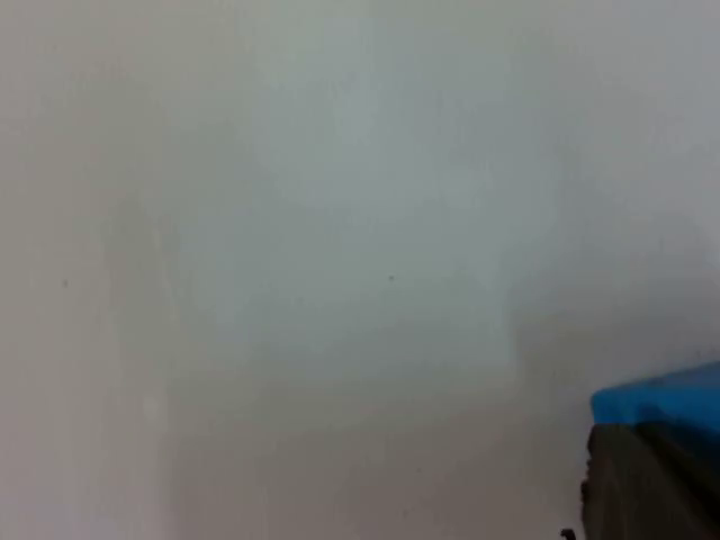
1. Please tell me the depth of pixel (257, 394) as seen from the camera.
roughly 5.1 inches
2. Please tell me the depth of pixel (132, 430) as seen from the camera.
roughly 4.9 inches
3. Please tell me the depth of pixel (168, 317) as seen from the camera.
roughly 5.1 inches
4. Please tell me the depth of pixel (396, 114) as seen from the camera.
roughly 5.8 inches
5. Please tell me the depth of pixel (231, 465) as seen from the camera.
roughly 5.0 inches
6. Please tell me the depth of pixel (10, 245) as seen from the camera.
roughly 4.9 inches
